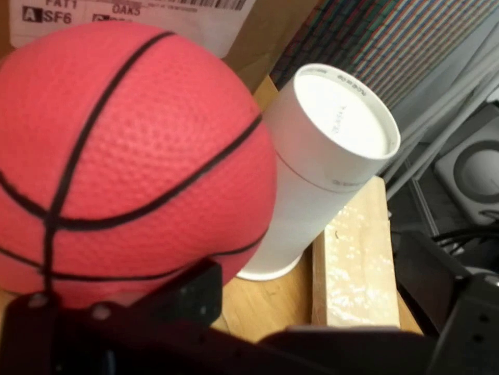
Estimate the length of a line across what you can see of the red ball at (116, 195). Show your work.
Actual span ~ 8.1 cm
Edges: (86, 25), (135, 297)
Span in the image = sqrt((135 - 86)**2 + (297 - 25)**2) = 276 px
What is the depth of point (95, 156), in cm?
9.6
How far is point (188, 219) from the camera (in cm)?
10.7
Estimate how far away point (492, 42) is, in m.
1.303
